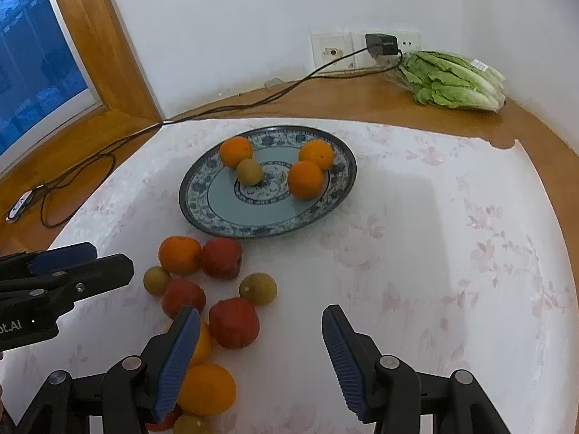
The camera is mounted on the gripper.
(1) Filling the blank in 'the black plug is to the ___ of the red fruit at (234, 322)', which word makes it false, left or right?
Solution: left
(2) If the image were mistakenly rotated a full 360 degrees, which side of centre would the black plug land on, left or right?
Solution: right
